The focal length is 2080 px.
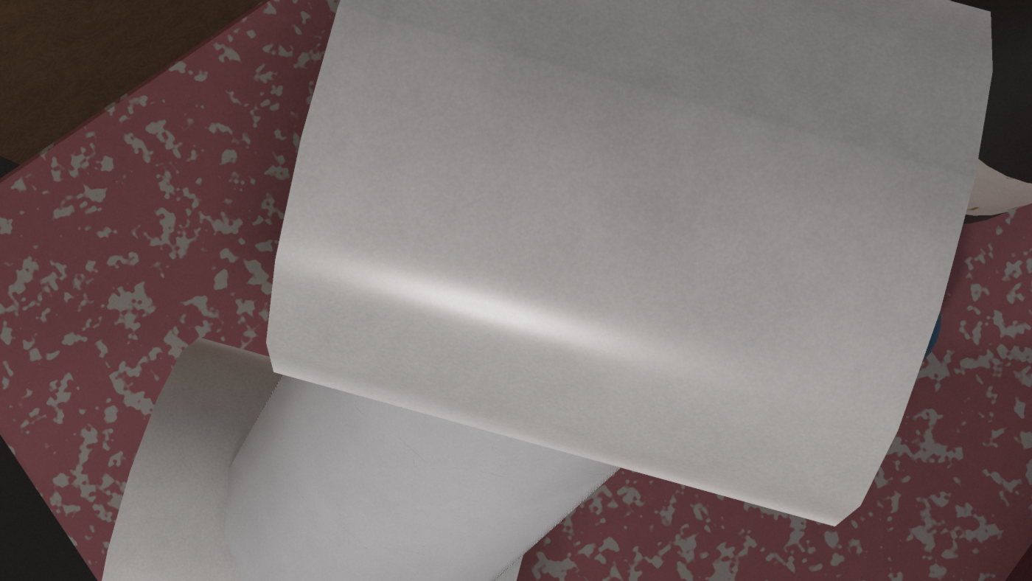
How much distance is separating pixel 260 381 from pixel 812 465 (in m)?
0.27

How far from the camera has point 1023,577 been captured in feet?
2.53

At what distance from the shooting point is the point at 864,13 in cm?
37.5

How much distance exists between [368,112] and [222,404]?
260 millimetres

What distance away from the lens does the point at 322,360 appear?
386mm

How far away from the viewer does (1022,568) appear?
782 mm

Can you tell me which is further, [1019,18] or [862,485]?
[1019,18]

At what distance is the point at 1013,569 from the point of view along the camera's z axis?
0.79 m

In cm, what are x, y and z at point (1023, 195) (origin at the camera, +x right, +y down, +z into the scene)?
(16.6, -3.1, 68.2)

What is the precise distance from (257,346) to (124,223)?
70mm

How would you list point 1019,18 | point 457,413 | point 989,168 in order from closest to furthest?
point 457,413, point 1019,18, point 989,168

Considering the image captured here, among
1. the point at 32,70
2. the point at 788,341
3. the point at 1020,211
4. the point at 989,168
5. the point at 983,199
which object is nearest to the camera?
the point at 788,341

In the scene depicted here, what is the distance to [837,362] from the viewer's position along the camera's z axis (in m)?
0.36

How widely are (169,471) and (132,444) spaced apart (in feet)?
0.71

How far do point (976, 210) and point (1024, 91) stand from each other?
154 millimetres

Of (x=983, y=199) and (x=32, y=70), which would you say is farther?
(x=32, y=70)

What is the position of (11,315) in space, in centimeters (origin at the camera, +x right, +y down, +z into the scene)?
(-19.4, 1.0, 80.1)

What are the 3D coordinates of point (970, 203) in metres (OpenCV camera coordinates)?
(0.159, -0.030, 0.726)

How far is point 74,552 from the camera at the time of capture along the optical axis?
1461 mm

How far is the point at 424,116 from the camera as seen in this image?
1.173 ft

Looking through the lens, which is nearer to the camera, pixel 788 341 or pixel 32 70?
pixel 788 341

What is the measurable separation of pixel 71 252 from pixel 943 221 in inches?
20.04

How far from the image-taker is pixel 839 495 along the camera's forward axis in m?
0.38
